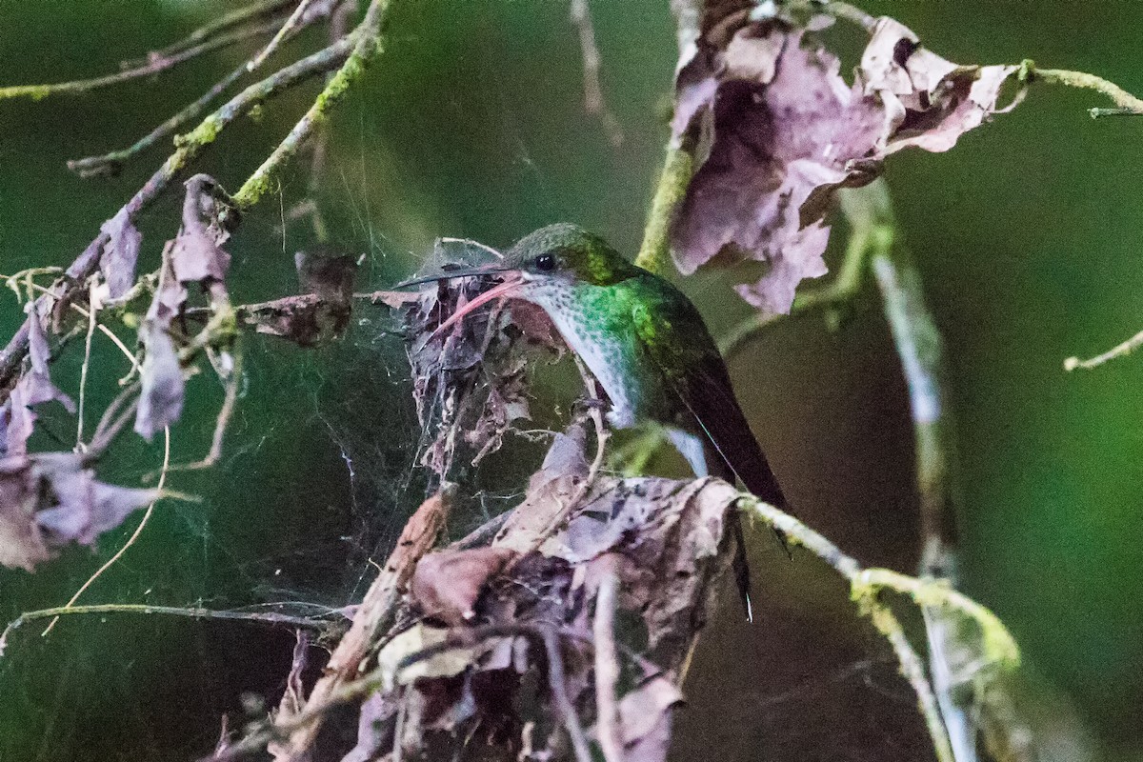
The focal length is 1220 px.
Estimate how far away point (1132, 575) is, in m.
0.277
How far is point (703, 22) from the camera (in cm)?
31.4
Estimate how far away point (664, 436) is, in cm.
29.8
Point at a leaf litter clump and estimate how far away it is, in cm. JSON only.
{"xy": [801, 133], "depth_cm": 30.4}
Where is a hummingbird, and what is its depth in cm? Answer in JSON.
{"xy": [635, 350], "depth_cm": 29.5}
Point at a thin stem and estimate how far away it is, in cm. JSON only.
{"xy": [130, 538], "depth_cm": 26.3}
